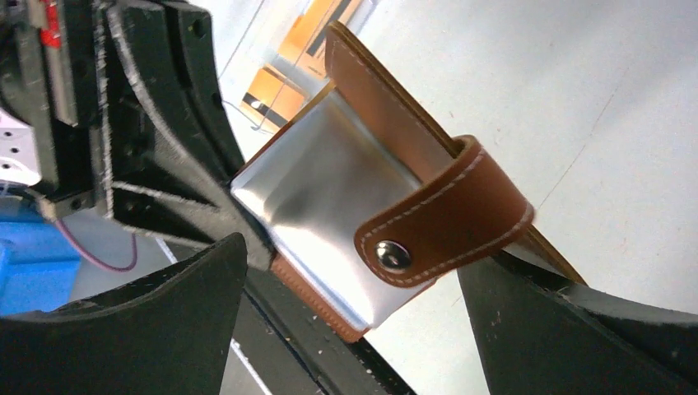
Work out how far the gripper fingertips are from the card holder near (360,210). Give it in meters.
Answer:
approximately 0.014 meters
